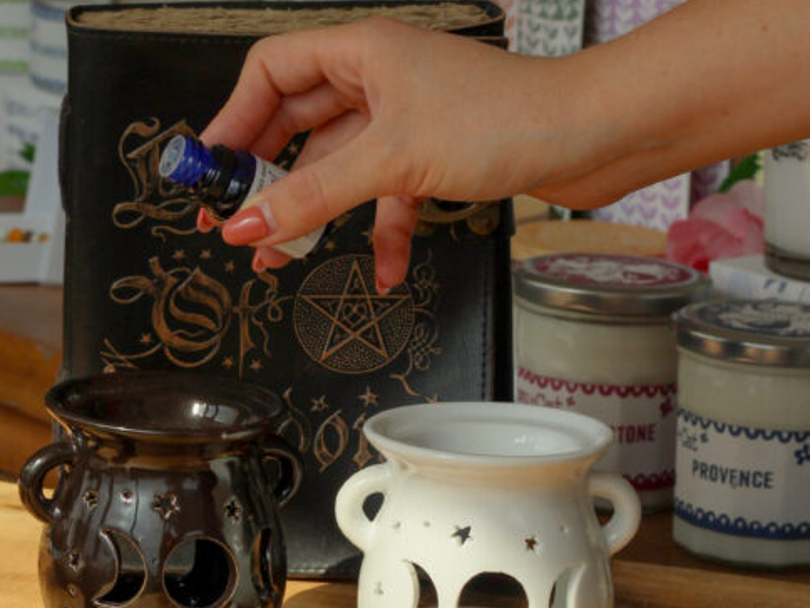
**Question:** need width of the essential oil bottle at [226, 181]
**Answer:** Approximately 2.1 cm.

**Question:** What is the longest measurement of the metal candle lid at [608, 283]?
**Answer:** Approximately 7.4 cm.

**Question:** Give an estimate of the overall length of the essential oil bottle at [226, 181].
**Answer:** Approximately 5.5 cm.

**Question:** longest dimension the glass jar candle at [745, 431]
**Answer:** Approximately 9.6 cm.

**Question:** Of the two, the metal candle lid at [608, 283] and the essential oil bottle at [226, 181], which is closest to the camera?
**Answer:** The essential oil bottle.

